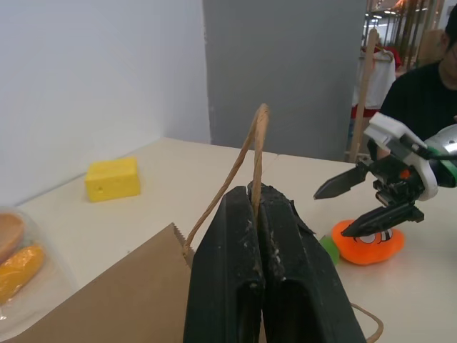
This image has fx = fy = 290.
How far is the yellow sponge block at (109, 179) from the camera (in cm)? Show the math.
True span ≈ 10.5 cm
Opposite edges: (86, 183), (138, 176)
Span in pixels = sqrt((138 - 86)^2 + (183 - 176)^2) = 52 px
Depth = focal length * true span / span in pixels = 290 * 10.5 / 52 = 58.6 cm
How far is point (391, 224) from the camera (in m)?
0.299
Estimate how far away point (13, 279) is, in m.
0.356
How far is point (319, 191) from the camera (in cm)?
35.9
